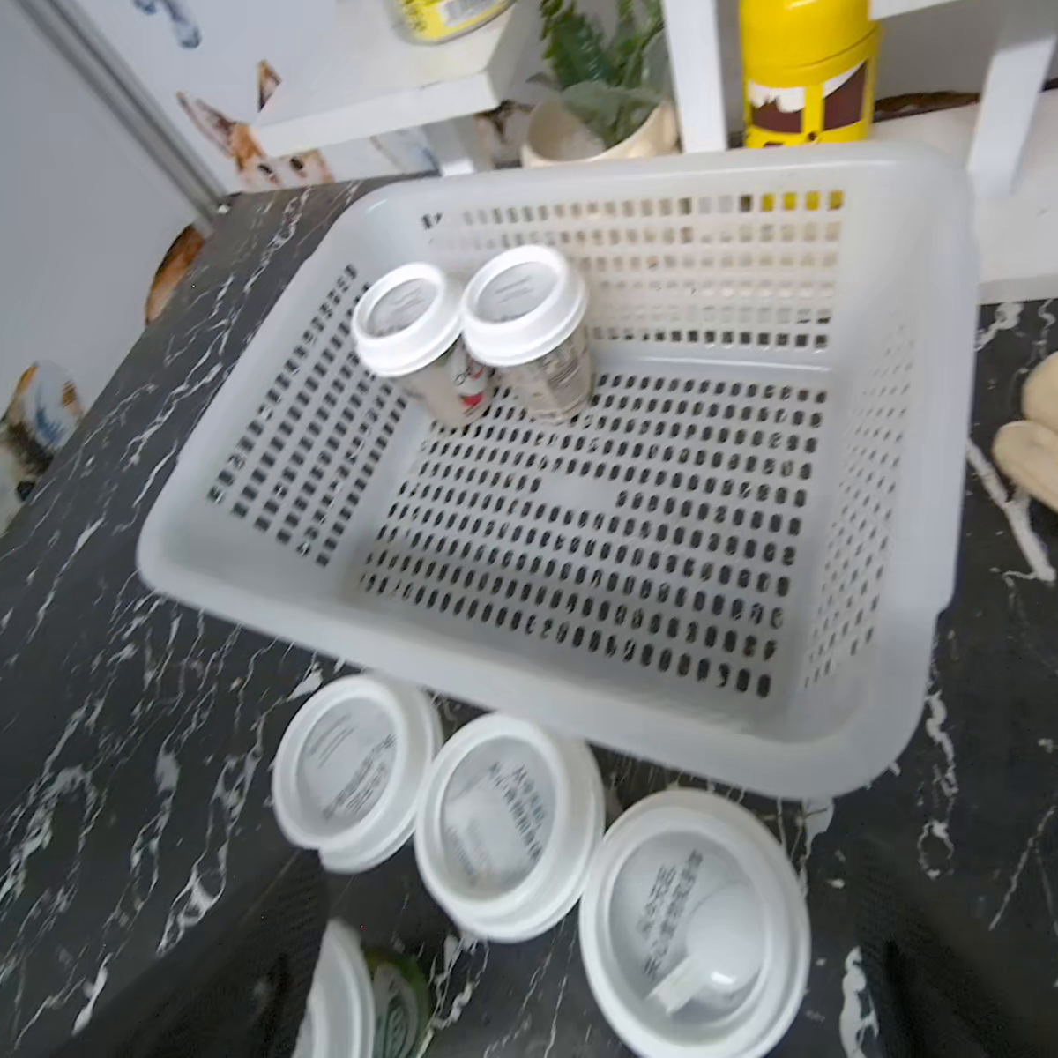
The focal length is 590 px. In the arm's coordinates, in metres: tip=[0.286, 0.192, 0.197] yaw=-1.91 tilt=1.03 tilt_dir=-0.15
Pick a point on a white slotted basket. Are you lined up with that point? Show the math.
White slotted basket: at (669, 575)
Going straight down, the gripper lands at: (692, 895)
Gap right in the picture ≈ -0.010 m
Gap up in the picture ≈ 0.137 m
Picture right, in the arm's axes = (cos(yaw), sin(yaw)) = (cos(-1.91), sin(-1.91)) = (-0.333, -0.943)
Picture up, in the arm's axes = (-sin(yaw), cos(yaw)) = (0.943, -0.333)
Move = gap right · picture right + gap up · picture up = -0.010 · (-0.333, -0.943) + 0.137 · (0.943, -0.333) = (0.133, -0.036) m
Goal = tip + move = (0.286, 0.192) + (0.133, -0.036) = (0.419, 0.156) m
Length of the move = √(0.133² + (-0.036)²) = 0.138 m
Lined up (within 0.02 m)? 0.138 ≥ 0.02, so no
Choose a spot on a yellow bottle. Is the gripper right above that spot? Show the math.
Yellow bottle: at (810, 41)
Going straight down, the gripper lands at: (692, 895)
Gap right in the picture ≈ 0.095 m
Gap up in the picture ≈ 0.352 m
Picture right, in the arm's axes = (cos(yaw), sin(yaw)) = (cos(-1.91), sin(-1.91)) = (-0.333, -0.943)
Picture up, in the arm's axes = (-sin(yaw), cos(yaw)) = (0.943, -0.333)
Move = gap right · picture right + gap up · picture up = 0.095 · (-0.333, -0.943) + 0.352 · (0.943, -0.333) = (0.300, -0.207) m
Goal = tip + move = (0.286, 0.192) + (0.300, -0.207) = (0.586, -0.015) m
Length of the move = √(0.300² + (-0.207)²) = 0.364 m
Lined up (within 0.02 m)? 0.364 ≥ 0.02, so no
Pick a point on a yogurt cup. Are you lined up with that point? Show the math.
Yogurt cup: at (411, 350)
Going straight down, the gripper lands at: (692, 895)
Gap right in the picture ≈ -0.136 m
Gap up in the picture ≈ 0.248 m
Picture right, in the arm's axes = (cos(yaw), sin(yaw)) = (cos(-1.91), sin(-1.91)) = (-0.333, -0.943)
Picture up, in the arm's axes = (-sin(yaw), cos(yaw)) = (0.943, -0.333)
Move = gap right · picture right + gap up · picture up = -0.136 · (-0.333, -0.943) + 0.248 · (0.943, -0.333) = (0.279, 0.046) m
Goal = tip + move = (0.286, 0.192) + (0.279, 0.046) = (0.565, 0.238) m
Length of the move = √(0.279² + 0.046²) = 0.283 m
Lined up (within 0.02 m)? 0.283 ≥ 0.02, so no
